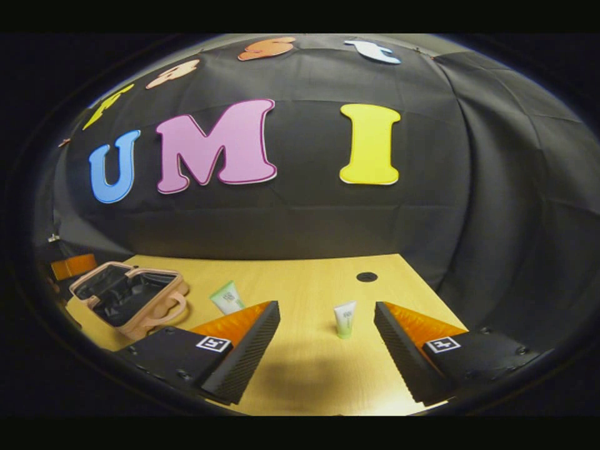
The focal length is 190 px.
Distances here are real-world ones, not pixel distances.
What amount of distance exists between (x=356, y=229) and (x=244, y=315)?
1.524 ft

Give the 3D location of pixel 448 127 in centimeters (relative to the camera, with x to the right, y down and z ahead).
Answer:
(44.4, -37.8, 35.7)

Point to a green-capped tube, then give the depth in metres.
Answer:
(345, 320), 0.246 metres

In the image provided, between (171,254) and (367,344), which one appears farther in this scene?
(171,254)

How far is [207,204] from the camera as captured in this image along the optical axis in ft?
1.616

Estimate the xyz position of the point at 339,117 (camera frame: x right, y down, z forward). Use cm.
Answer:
(8.5, -30.5, 38.4)

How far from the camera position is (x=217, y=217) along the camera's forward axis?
0.515m

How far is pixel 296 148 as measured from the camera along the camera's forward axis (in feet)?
1.388

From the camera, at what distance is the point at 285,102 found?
1.198ft

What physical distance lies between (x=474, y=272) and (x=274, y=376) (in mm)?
720

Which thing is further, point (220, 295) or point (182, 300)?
point (182, 300)

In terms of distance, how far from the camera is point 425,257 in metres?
0.568

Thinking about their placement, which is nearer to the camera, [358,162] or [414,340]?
[414,340]

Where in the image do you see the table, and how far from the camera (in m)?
(299, 374), 0.187 m

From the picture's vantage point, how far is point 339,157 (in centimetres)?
43.2

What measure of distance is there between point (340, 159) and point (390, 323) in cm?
42.9

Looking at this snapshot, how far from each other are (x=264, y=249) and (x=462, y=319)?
81.0 centimetres

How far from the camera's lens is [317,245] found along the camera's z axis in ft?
1.826

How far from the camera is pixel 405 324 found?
0.289ft
